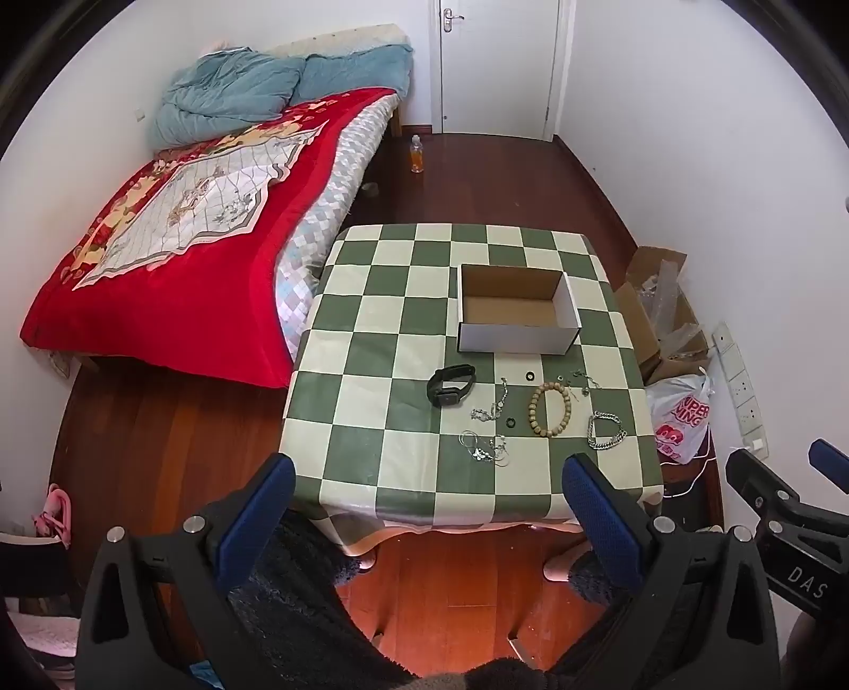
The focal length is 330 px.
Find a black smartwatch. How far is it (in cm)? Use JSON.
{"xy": [440, 396], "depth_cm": 43.1}
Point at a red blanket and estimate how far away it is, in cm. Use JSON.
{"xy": [201, 312], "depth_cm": 57.8}
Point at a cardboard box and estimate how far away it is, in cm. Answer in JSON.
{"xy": [508, 308], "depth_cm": 53.7}
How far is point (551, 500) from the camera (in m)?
0.37
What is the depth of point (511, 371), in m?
0.47
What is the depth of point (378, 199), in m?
1.50
